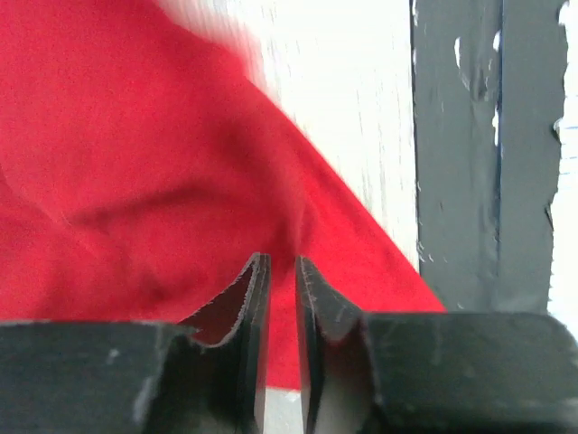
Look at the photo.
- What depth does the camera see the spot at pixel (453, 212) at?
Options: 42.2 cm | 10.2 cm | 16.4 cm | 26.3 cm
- 26.3 cm
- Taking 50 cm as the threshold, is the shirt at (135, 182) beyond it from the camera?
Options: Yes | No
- No
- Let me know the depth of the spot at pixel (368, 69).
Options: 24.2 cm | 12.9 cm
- 24.2 cm
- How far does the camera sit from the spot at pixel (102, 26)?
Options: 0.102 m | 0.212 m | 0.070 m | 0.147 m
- 0.212 m
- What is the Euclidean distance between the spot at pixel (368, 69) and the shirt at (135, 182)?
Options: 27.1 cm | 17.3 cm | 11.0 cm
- 17.3 cm
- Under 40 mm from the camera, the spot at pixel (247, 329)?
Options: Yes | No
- No
